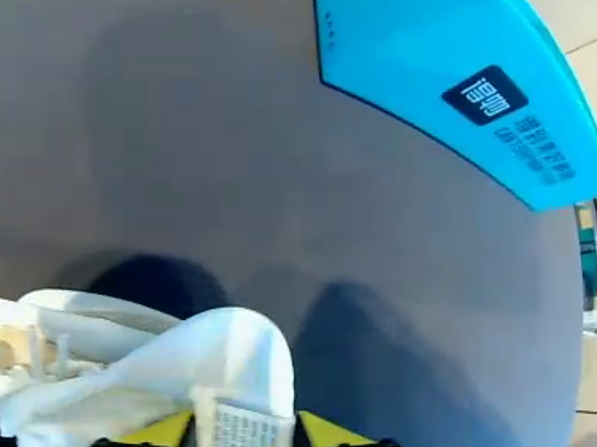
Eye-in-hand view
Operator: Can you tell how far the spot at (91, 400) is from the camera? Tell me briefly.
Robot: Depth: 86mm.
Operator: Given the spot at (310, 338) and the spot at (192, 389), return the one farther from the camera. Answer in a sentence.
Robot: I'd go with the spot at (310, 338).
Operator: how far between the spot at (192, 389) and the spot at (310, 338)
Tell me briefly.
Robot: Around 84mm, point to point.
Operator: Could you estimate how far the spot at (388, 171) is from the camera? Answer in a sentence.
Robot: That's 233mm.
